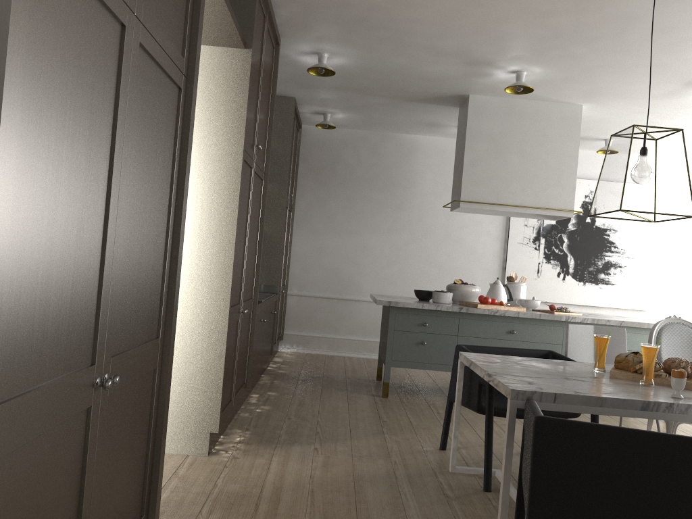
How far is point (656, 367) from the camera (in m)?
2.500
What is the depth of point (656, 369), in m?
2.460
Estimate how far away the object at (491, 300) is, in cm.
451.0
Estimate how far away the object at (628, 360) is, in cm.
258.6
